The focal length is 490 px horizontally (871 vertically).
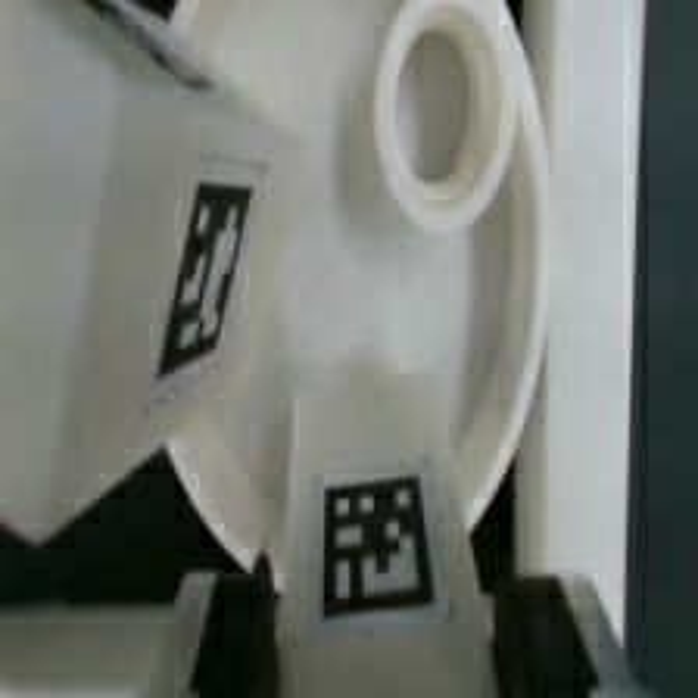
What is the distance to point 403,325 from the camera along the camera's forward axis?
0.142 metres

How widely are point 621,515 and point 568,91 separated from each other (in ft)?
0.198

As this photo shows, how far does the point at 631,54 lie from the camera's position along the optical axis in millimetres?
113

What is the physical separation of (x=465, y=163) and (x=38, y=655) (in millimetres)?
156

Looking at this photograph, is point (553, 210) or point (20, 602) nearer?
point (553, 210)

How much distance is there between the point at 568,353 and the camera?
12.1cm

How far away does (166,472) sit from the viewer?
6.44 inches

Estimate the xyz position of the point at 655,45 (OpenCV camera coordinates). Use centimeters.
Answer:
(8.6, -4.8, 14.1)

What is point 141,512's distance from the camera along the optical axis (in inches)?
6.50

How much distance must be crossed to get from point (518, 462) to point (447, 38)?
6.7 centimetres

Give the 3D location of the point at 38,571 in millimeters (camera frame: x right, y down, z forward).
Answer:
(-108, 44, 169)

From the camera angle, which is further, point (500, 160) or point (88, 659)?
point (88, 659)

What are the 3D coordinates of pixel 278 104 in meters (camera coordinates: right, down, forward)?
(-0.020, -0.037, 0.134)

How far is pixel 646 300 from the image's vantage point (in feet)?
0.484

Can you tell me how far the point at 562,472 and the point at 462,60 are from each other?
0.064m

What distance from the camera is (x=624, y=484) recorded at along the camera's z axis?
12.3cm

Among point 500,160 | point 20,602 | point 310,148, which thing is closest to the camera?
point 500,160

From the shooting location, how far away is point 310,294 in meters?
0.142

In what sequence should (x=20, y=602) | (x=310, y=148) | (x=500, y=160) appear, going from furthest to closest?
(x=20, y=602), (x=310, y=148), (x=500, y=160)

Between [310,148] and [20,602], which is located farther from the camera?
[20,602]

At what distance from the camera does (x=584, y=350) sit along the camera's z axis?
12.1 centimetres

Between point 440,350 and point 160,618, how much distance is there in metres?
0.105

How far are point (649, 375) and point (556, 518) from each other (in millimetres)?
49
